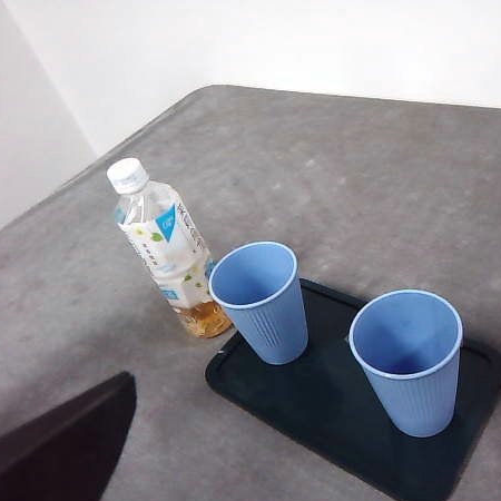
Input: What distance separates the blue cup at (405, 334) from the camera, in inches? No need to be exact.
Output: 16 in
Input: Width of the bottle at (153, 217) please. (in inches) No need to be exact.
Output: 2 in
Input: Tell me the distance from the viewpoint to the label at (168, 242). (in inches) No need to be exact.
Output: 18 in
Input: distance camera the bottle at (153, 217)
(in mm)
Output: 430 mm
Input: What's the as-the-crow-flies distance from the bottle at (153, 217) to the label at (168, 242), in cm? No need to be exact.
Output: 3 cm
